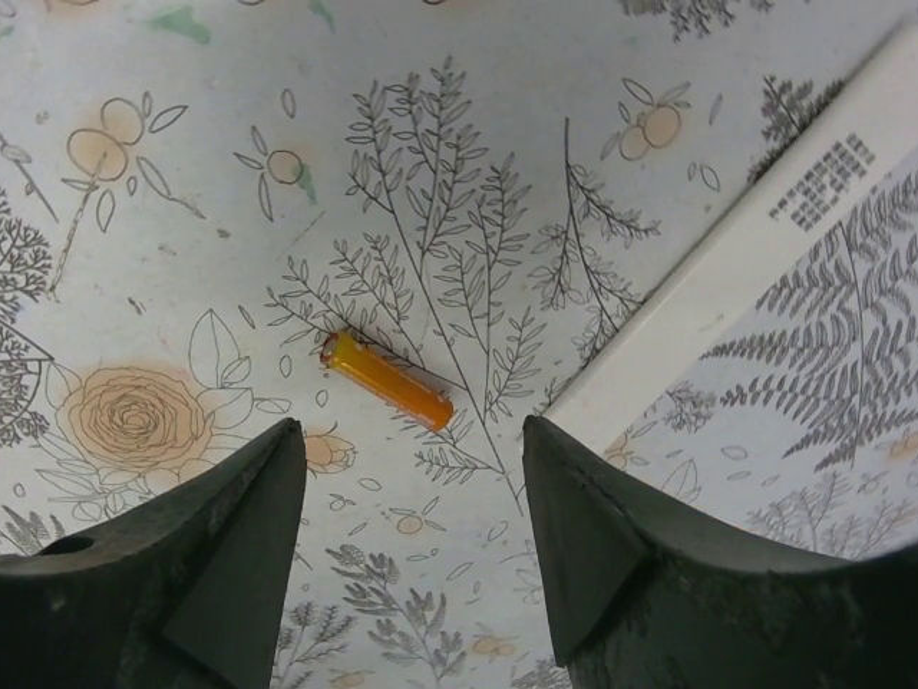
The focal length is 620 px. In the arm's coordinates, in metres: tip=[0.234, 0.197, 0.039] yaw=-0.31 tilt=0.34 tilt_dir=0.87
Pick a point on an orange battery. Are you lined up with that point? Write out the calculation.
Orange battery: pixel (387, 381)
Going straight down, the gripper lands at: (396, 347)
Gap right in the image ≈ -0.004 m
Gap up in the image ≈ -0.005 m
Image right, in the arm's axes = (cos(yaw), sin(yaw)) = (cos(-0.31), sin(-0.31)) = (0.952, -0.305)
Image up, in the arm's axes = (-sin(yaw), cos(yaw)) = (0.305, 0.952)
Move = gap right * image right + gap up * image up = -0.004 * (0.952, -0.305) + (-0.005) * (0.305, 0.952) = (-0.005, -0.004) m
New position = tip + move = (0.234, 0.197) + (-0.005, -0.004) = (0.229, 0.193) m
Length of the move = sqrt((-0.005)^2 + (-0.004)^2) = 0.006 m
Lined up (within 0.02 m)? 0.006 < 0.02, so yes
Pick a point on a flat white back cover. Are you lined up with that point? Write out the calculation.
Flat white back cover: pixel (758, 237)
Going straight down, the gripper lands at: (396, 347)
Gap right in the image ≈ 0.100 m
Gap up in the image ≈ 0.031 m
Image right, in the arm's axes = (cos(yaw), sin(yaw)) = (cos(-0.31), sin(-0.31)) = (0.952, -0.305)
Image up, in the arm's axes = (-sin(yaw), cos(yaw)) = (0.305, 0.952)
Move = gap right * image right + gap up * image up = 0.100 * (0.952, -0.305) + 0.031 * (0.305, 0.952) = (0.105, -0.001) m
New position = tip + move = (0.234, 0.197) + (0.105, -0.001) = (0.339, 0.196) m
Length of the move = sqrt(0.105^2 + (-0.001)^2) = 0.105 m
Lined up (within 0.02 m)? 0.105 >= 0.02, so no
